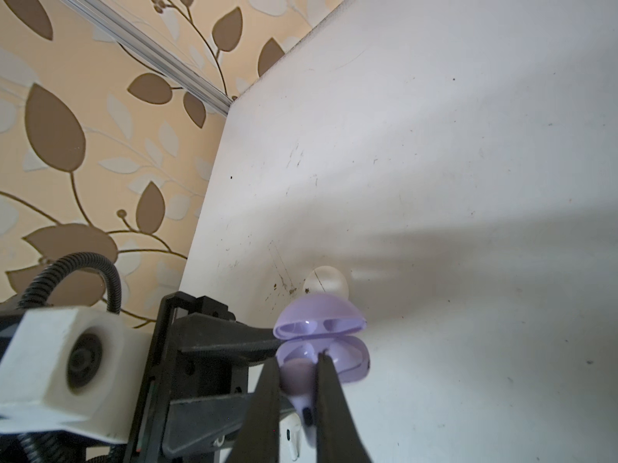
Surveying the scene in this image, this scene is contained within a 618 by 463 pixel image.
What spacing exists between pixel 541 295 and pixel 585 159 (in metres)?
0.081

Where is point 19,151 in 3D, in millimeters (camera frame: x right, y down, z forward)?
(-504, -131, 423)

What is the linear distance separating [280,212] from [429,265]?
210 mm

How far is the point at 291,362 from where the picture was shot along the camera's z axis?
0.094m

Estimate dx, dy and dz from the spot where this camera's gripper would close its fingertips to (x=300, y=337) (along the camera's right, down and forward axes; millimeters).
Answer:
(1, 2, 37)

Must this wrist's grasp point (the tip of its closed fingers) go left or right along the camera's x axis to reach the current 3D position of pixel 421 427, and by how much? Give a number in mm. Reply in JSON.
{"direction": "right", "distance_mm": 78}

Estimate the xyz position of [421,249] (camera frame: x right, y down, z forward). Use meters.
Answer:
(0.089, 0.013, 0.212)

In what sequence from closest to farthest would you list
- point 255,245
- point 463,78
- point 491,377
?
point 491,377
point 463,78
point 255,245

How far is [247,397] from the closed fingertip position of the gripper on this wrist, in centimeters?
5.3

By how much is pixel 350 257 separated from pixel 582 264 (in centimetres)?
15.2

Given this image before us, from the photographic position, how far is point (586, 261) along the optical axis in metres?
0.149

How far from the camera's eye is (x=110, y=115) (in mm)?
524

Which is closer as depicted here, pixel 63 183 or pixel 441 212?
pixel 441 212

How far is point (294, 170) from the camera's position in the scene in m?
0.367

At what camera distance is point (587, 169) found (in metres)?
0.159

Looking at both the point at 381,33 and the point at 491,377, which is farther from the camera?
the point at 381,33

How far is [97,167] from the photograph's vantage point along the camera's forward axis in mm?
501

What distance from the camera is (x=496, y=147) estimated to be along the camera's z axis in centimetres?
19.7

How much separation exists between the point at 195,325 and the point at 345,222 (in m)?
0.172

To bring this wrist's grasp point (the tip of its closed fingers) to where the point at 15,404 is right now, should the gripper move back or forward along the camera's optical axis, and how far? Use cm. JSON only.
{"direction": "back", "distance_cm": 1.9}

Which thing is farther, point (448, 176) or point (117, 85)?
point (117, 85)

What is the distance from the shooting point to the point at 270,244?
1.159 ft

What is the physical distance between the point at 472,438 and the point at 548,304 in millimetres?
85

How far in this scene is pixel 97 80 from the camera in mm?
514

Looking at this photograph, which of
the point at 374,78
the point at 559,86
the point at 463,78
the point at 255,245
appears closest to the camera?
the point at 559,86

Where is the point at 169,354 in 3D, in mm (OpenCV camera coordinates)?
(-81, 66, 148)

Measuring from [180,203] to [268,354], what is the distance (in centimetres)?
55.1
